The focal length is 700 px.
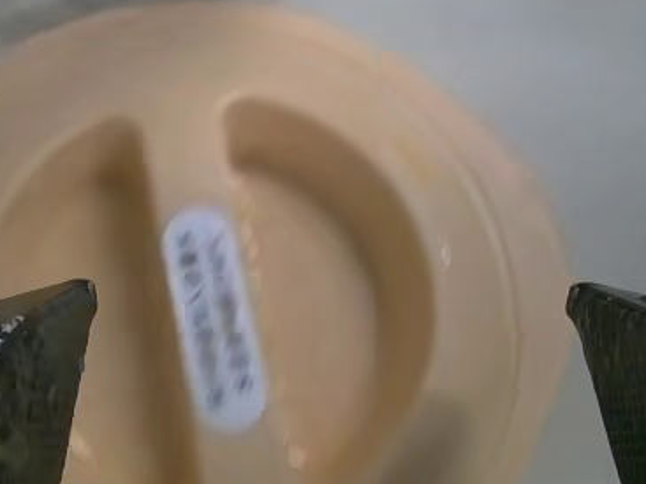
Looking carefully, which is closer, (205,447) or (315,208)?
(205,447)

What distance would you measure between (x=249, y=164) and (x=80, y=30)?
0.044 m

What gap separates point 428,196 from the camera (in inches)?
5.29

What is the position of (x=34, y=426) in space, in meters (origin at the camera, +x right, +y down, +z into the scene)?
(-0.031, 0.020, 0.072)

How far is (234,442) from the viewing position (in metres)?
0.114

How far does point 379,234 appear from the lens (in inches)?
5.31

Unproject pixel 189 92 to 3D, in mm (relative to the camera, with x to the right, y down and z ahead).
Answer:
(-26, -29, 133)

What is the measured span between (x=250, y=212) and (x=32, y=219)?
4.0 cm

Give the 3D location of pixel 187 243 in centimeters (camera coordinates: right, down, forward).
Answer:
(-2.4, 0.0, 12.2)

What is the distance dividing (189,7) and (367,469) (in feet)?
0.316

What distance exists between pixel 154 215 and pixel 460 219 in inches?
2.27

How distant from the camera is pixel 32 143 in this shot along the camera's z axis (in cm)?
12.7

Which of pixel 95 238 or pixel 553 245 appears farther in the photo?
pixel 553 245

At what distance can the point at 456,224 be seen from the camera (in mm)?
135

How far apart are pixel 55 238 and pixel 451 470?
0.082m

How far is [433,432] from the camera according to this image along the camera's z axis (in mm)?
123

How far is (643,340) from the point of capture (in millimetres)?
85

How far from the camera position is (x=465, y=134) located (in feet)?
0.489

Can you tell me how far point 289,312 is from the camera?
0.129 meters

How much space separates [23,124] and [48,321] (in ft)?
0.214
